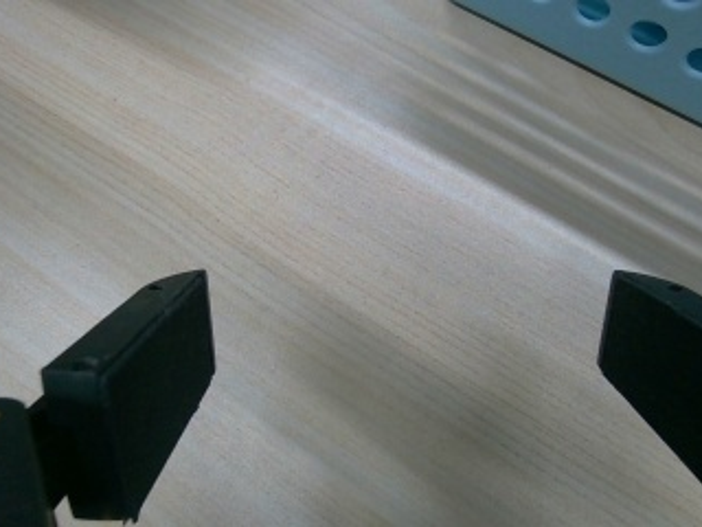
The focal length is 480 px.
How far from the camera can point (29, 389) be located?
5.30 inches

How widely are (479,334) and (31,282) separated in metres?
0.129

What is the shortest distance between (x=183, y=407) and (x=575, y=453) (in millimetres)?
95

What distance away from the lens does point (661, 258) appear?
126mm

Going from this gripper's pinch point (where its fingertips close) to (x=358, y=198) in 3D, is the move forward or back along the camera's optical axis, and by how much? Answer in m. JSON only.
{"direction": "forward", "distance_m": 0.026}

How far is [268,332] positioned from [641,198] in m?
0.110

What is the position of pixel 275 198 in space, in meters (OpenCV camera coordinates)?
(-0.022, -0.019, 0.140)

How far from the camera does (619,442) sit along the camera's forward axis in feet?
0.385

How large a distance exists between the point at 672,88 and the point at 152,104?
151mm

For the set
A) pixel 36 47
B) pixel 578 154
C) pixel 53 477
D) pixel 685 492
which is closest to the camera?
pixel 53 477

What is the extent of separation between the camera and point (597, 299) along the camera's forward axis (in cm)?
12.5

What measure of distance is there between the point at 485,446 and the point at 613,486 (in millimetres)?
32

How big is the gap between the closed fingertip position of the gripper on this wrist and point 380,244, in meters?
0.025

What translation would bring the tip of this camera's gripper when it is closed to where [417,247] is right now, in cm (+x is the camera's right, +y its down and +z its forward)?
(0.6, -1.1, 2.1)

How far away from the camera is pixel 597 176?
5.21 inches

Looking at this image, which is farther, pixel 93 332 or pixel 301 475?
pixel 301 475

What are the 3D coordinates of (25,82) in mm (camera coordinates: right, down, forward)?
(-106, -59, 157)

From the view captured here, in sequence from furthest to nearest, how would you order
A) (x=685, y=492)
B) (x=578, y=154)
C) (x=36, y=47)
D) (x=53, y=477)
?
(x=36, y=47)
(x=578, y=154)
(x=685, y=492)
(x=53, y=477)

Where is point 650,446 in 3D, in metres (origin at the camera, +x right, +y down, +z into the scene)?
(0.075, 0.046, 0.116)

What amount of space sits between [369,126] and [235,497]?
0.357ft

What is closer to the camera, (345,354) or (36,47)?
(345,354)

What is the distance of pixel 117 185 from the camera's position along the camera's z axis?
0.146 metres

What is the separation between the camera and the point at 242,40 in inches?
6.01

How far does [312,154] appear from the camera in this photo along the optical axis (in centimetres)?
14.2

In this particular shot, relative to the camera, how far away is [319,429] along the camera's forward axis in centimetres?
12.5

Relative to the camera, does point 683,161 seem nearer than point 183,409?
No

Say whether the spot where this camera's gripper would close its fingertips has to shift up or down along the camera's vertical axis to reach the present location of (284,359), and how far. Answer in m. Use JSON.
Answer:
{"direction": "down", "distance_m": 0.019}
